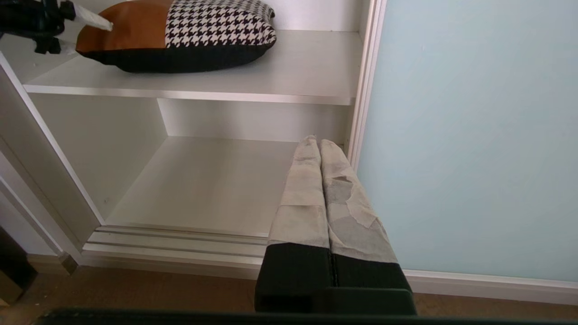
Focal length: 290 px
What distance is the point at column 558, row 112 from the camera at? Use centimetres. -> 47.4
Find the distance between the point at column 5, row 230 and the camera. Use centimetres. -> 74.5
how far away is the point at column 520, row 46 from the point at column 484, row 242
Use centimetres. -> 47.8
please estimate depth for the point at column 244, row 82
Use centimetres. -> 61.4
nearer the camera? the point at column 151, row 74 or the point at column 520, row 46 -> point at column 520, row 46
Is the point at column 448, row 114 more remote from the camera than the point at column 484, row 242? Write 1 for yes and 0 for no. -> 0
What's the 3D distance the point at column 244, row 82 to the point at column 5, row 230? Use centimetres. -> 74.4
